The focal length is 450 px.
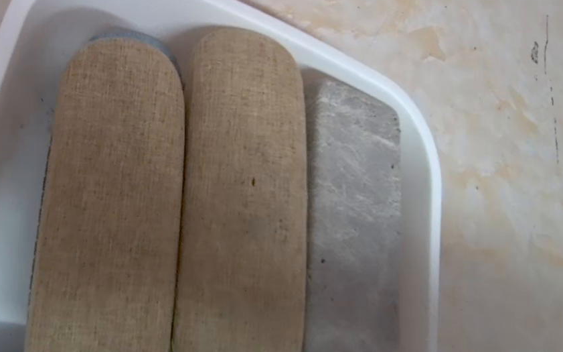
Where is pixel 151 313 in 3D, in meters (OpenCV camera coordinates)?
(-0.053, 0.052, 0.179)

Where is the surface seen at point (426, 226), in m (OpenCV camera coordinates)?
(0.074, 0.025, 0.287)

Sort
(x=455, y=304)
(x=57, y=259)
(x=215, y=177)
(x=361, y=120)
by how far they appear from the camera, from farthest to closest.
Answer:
(x=455, y=304) → (x=361, y=120) → (x=215, y=177) → (x=57, y=259)

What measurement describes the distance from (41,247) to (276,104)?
12.3 centimetres

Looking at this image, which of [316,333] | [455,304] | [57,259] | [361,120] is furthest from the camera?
[455,304]

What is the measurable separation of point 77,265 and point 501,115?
417 millimetres

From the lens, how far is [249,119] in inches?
8.37

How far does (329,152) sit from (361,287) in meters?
0.064

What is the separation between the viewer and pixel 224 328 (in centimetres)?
19.2

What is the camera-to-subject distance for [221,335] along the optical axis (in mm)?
191

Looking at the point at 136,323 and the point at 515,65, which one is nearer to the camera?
the point at 136,323

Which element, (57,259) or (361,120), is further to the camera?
(361,120)

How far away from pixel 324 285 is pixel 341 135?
0.235 ft

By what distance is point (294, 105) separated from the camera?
227mm

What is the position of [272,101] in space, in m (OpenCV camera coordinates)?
(-0.006, -0.033, 0.221)

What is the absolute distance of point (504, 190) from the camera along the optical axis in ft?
1.510

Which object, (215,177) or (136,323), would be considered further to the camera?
(215,177)

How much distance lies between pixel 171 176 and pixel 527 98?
415 millimetres

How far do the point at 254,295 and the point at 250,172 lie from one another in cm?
4.9

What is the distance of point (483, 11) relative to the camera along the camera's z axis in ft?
1.594

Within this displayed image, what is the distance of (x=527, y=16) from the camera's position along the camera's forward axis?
52.7 centimetres

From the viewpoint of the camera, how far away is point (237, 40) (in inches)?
8.91

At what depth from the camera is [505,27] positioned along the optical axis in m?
0.502
